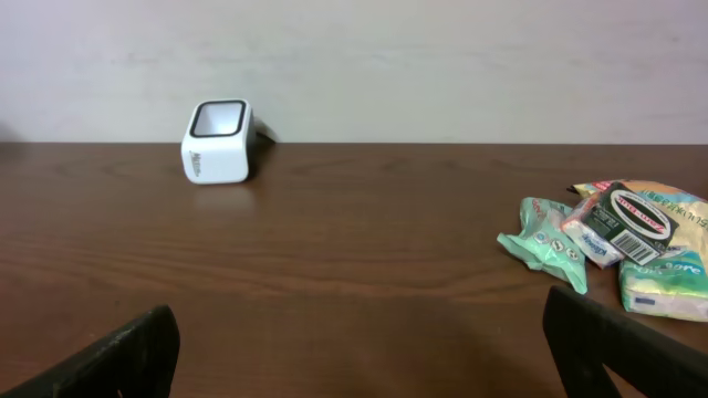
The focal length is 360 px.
How far must I translate sideways so my jaws align with the teal packet located at (542, 244)? Round it.
18 centimetres right.
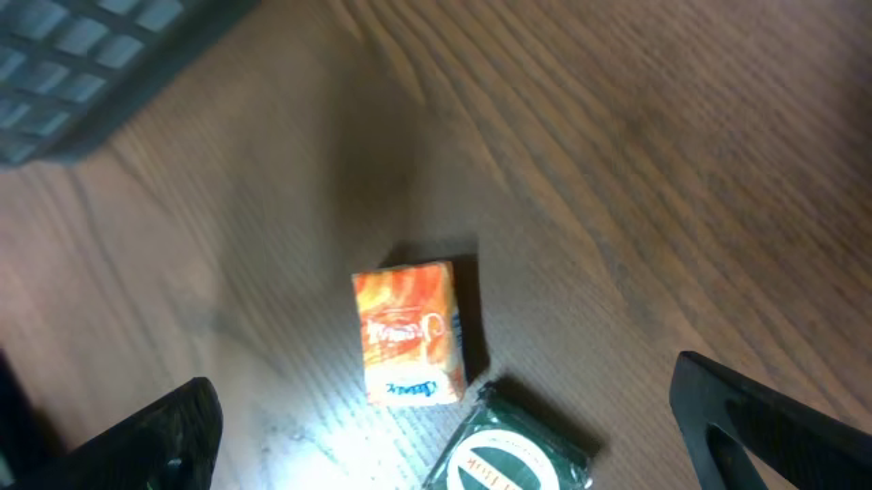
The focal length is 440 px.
How far must I translate sideways so my jaws align with the teal packet located at (507, 453)? Round it.
4 centimetres right.
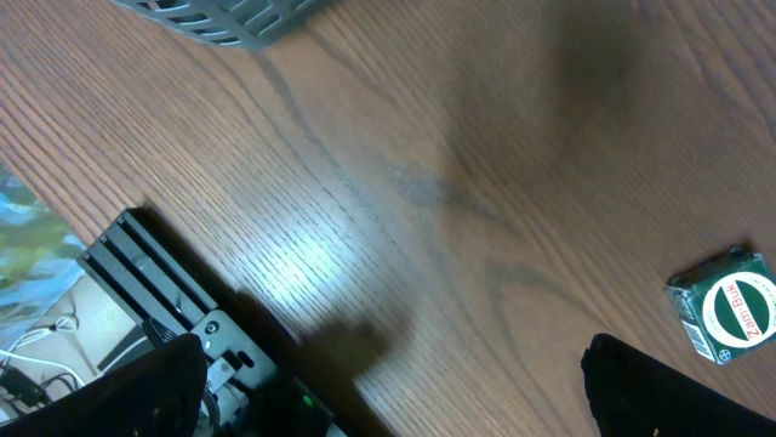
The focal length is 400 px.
How far must I translate sideways so my jaws align with the barcode located at (694, 331)? Round it.
23 centimetres right.
